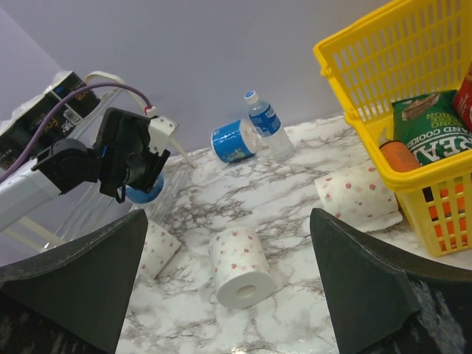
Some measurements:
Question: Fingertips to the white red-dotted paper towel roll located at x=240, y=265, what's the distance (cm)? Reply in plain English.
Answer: The white red-dotted paper towel roll located at x=240, y=265 lies roughly 38.6 cm from the fingertips.

